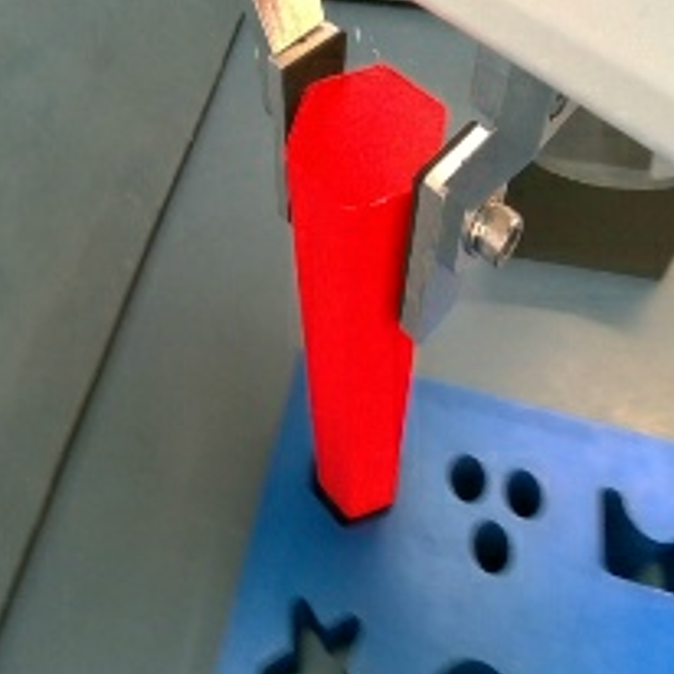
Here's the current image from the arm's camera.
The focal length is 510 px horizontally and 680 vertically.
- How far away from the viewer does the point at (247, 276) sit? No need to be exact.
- around 37cm
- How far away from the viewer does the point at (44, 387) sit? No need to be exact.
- around 31cm
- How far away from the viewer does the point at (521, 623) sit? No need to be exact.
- around 22cm
